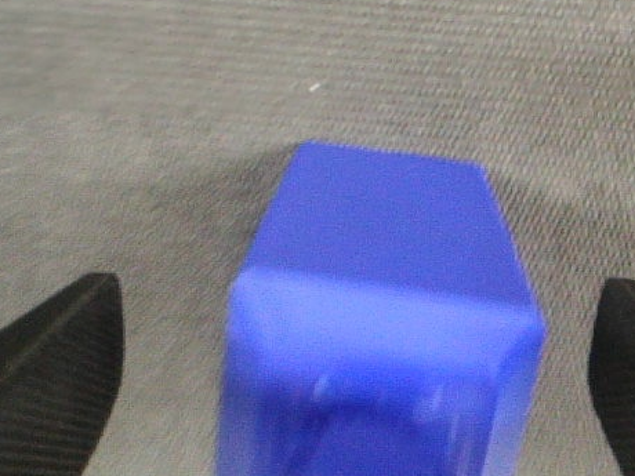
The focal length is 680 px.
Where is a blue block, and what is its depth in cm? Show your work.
Pixel: (385, 323)
Edges: (228, 322), (539, 346)
Size in the image = sqrt((539 - 228)**2 + (346 - 322)**2) = 312 px
Real size ~ 4.5 cm
Depth = focal length * real size / size in the image = 680 * 4.5 / 312 = 9.8 cm
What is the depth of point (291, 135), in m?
0.176
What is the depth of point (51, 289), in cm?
19.0
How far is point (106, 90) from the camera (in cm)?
17.5
